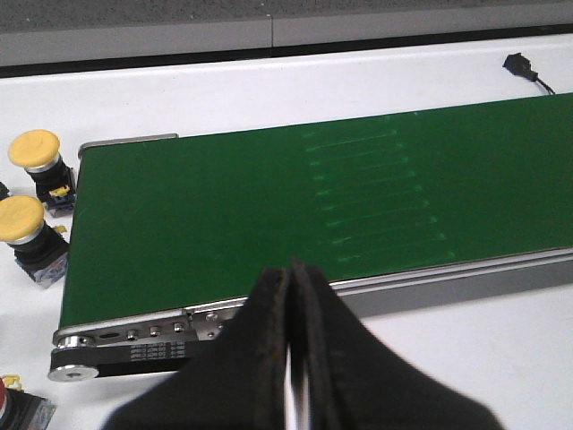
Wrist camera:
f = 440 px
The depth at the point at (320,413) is 6.9cm.
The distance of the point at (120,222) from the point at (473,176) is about 27.1cm.
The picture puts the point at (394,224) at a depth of 32.1cm.
